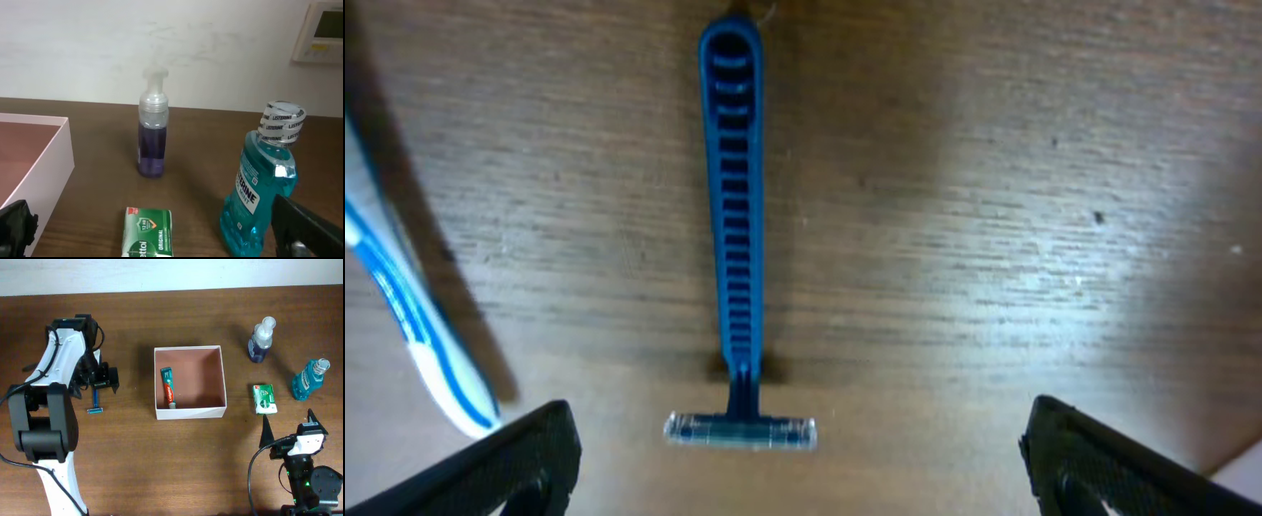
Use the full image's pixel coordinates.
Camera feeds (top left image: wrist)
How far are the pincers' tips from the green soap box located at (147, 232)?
0.171 metres
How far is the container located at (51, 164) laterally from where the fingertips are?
0.114 metres left
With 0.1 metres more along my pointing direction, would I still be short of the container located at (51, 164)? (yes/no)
yes
